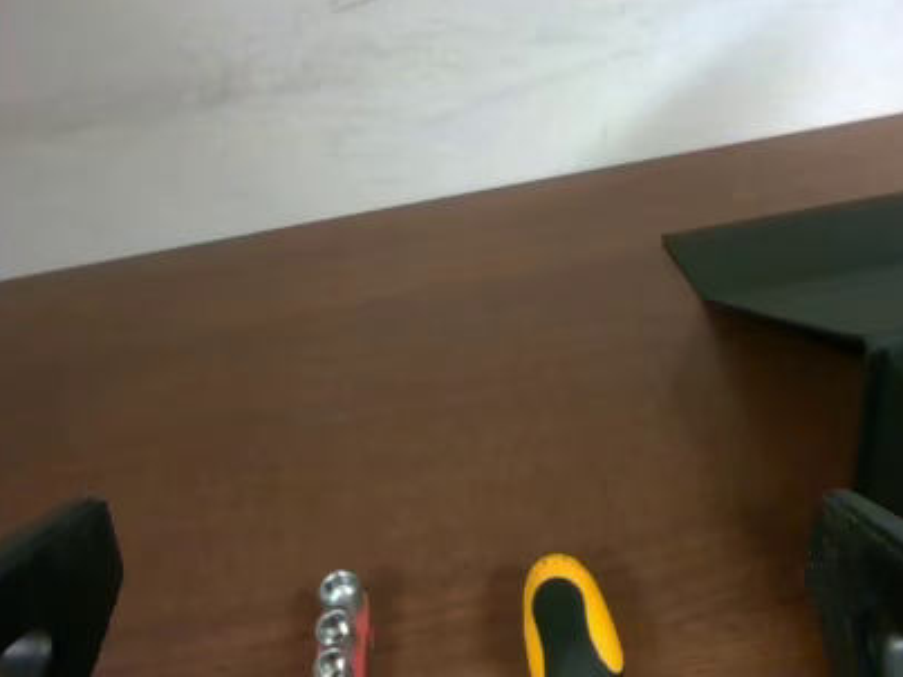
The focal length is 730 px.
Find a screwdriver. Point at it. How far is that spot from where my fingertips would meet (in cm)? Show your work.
Where the fingertips would meet: pixel (459, 533), depth ≈ 9.5 cm
Screwdriver: pixel (570, 635), depth ≈ 23.1 cm
Ahead = object depth - fingertip depth = 23.1 - 9.5 = 13.6 cm
Right of the fingertips ≈ 3.4 cm
Down from the fingertips ≈ 8.1 cm
Distance = √(ahead² + right² + down²) = √(13.6² + 3.4² + 8.1²) = 16.2 cm
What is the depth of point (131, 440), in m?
0.406
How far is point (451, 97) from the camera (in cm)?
59.2
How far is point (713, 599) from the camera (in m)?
0.267
